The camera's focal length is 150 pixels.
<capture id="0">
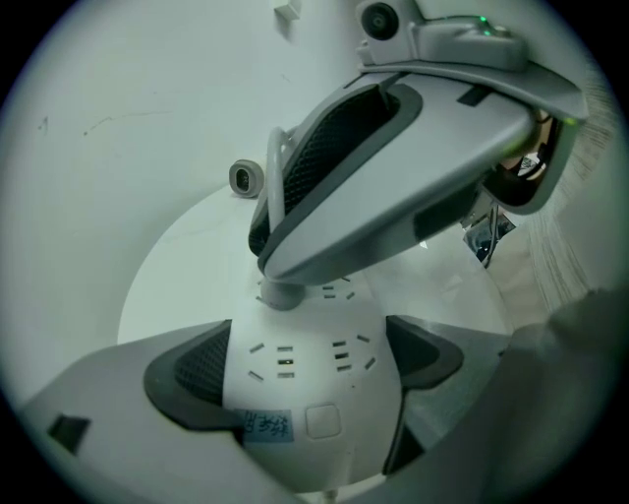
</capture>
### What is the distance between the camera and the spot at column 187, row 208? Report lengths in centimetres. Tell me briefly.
Around 23.8cm.

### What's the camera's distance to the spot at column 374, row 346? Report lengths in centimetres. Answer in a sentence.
That's 6.5cm.

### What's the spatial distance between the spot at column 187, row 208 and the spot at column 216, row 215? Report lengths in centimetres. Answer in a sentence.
That's roughly 10.6cm.

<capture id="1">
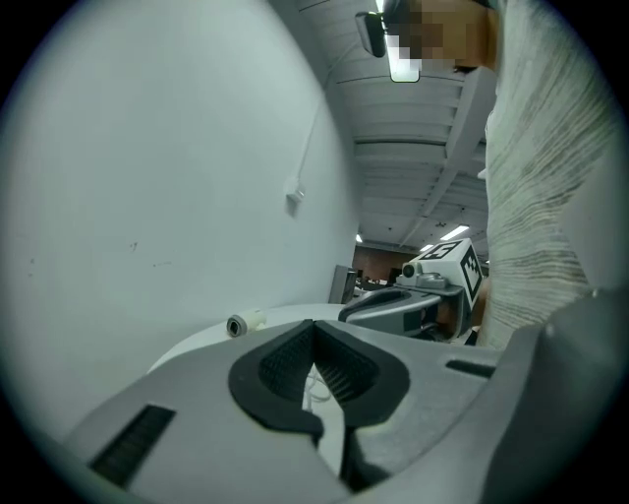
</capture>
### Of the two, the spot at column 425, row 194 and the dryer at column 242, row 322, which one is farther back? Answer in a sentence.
The spot at column 425, row 194 is further away.

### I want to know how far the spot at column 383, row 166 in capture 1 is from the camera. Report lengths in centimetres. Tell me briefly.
Maybe 200.3cm.

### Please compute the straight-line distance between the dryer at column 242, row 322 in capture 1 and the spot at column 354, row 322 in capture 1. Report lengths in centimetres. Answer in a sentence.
It comes to 36.4cm.

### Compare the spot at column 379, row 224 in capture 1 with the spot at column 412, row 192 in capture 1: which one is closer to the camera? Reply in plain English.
The spot at column 412, row 192 in capture 1, by the look of it.

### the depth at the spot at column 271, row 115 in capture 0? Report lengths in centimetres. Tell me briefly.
Roughly 35.0cm.

